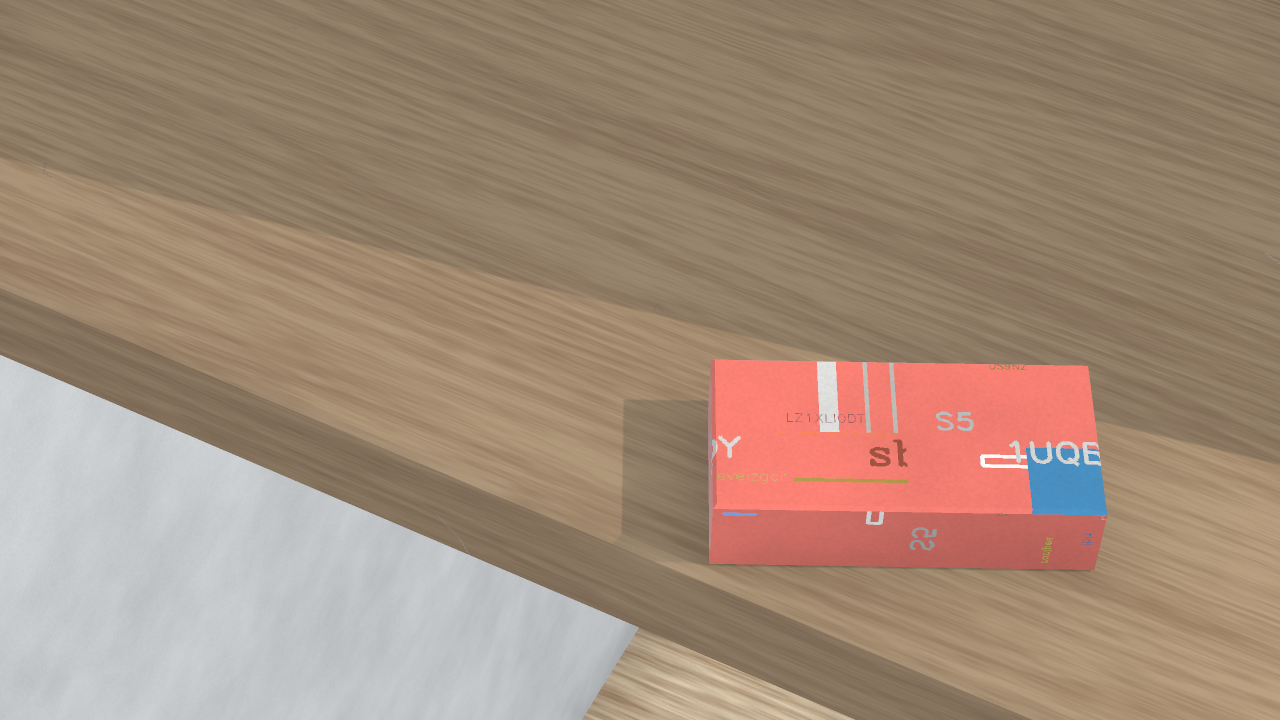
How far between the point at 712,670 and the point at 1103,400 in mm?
946

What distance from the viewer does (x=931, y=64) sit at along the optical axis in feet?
2.210

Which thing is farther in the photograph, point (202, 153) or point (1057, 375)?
point (202, 153)

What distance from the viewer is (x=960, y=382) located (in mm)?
581

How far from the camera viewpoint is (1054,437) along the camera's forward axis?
0.571 m

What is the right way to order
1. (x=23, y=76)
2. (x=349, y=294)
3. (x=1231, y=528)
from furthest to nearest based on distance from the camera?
(x=23, y=76)
(x=349, y=294)
(x=1231, y=528)

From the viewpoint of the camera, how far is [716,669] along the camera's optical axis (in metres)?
1.535

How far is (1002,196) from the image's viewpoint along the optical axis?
2.116ft

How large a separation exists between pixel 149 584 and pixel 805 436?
0.420 m

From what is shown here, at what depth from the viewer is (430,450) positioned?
592 millimetres

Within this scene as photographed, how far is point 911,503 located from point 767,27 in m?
0.167

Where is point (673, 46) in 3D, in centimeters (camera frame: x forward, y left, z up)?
(67.6, -0.8, 7.7)

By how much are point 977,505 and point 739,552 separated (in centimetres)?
5.0

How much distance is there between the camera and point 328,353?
24.00 inches

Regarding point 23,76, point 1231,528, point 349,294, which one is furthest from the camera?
point 23,76

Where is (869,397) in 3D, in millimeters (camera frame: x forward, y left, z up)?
(578, -48, -8)

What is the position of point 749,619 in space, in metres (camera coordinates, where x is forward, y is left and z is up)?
(0.575, -0.023, -0.054)

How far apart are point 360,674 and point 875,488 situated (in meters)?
0.629

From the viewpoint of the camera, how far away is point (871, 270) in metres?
0.629

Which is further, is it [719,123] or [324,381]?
[719,123]

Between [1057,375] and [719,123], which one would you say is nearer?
[1057,375]

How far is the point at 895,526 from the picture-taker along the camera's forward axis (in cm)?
56.3
